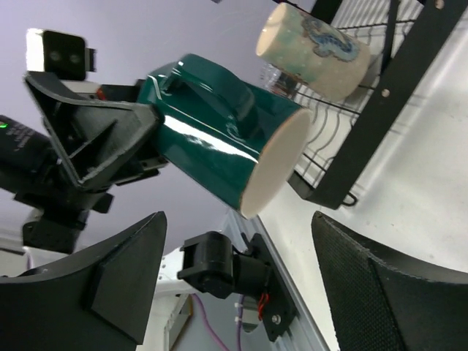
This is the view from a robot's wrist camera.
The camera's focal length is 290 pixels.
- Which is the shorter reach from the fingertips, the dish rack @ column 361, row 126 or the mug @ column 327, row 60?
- the dish rack
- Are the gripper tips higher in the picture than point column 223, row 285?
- yes
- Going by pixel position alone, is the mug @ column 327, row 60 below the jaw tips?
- no
